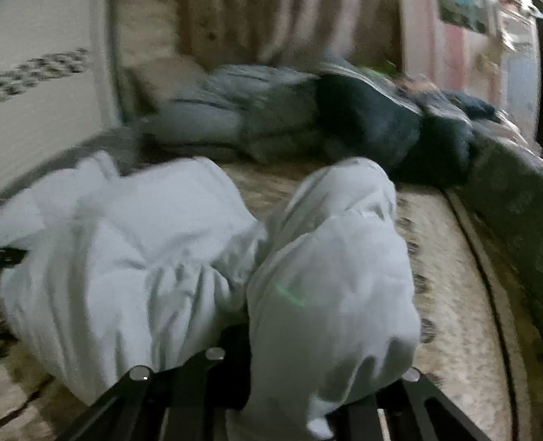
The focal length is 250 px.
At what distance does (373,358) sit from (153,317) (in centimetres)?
10.9

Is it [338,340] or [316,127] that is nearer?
[338,340]

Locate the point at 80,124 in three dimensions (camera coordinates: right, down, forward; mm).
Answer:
(-1045, -561, 1001)

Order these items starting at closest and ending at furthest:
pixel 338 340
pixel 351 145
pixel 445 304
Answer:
pixel 338 340
pixel 445 304
pixel 351 145

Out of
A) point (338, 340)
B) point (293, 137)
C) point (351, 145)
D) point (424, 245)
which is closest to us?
point (338, 340)

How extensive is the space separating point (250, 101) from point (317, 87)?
1.022 feet

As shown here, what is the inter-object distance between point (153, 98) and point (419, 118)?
149.7 cm

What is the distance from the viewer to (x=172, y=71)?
57.77 inches

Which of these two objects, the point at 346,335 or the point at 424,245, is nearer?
the point at 346,335

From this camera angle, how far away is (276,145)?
0.91 meters

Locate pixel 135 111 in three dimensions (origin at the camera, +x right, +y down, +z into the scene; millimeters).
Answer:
(-951, -791, 1457)

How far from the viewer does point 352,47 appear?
1.42 meters

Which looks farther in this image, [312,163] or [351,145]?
[312,163]

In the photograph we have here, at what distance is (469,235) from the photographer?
18.74 inches

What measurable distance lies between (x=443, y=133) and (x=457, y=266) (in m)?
0.47

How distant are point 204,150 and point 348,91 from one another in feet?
2.02

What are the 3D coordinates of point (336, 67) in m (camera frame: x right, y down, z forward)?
(0.219, -0.535, 0.728)

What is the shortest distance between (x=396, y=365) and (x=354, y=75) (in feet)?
2.85

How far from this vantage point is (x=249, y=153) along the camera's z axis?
95.5 cm

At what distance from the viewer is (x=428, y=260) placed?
1.445ft

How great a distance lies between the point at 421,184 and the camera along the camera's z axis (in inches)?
28.69

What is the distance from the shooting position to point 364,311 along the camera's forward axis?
0.222 ft

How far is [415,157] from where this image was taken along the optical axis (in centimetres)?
69.3
